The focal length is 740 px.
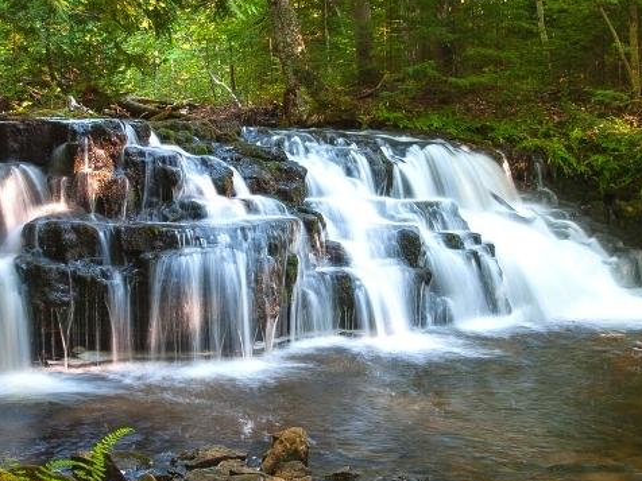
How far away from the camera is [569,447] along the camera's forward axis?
546 centimetres

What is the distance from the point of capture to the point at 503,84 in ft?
54.3

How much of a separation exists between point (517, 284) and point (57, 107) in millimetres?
7899

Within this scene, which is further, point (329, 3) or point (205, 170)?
point (329, 3)

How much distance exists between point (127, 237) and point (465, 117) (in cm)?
983

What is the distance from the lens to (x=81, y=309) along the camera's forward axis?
802 centimetres

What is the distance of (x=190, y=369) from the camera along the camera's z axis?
7.87 metres

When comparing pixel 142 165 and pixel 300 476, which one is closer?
pixel 300 476

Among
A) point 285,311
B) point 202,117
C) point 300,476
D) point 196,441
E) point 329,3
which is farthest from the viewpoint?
point 329,3

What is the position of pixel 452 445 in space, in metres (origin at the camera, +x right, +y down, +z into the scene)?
(0.97, 1.52, 5.52)

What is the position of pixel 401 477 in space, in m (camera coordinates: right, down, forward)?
(0.52, 1.55, 4.85)

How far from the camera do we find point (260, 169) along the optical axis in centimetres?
1087

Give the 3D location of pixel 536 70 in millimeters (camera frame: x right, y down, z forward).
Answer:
(4781, -3798, 16754)

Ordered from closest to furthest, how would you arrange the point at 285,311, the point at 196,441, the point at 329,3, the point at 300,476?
the point at 300,476 → the point at 196,441 → the point at 285,311 → the point at 329,3

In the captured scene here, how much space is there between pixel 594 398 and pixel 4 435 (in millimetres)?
5007

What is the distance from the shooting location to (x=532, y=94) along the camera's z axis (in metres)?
16.8

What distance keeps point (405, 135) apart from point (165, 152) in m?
6.44

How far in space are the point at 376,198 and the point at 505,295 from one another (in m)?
2.60

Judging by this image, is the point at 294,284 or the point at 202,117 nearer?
the point at 294,284

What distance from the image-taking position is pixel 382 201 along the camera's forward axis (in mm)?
12019

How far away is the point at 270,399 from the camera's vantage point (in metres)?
6.72

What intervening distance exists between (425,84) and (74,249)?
11229 mm

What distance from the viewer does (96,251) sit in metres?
8.30
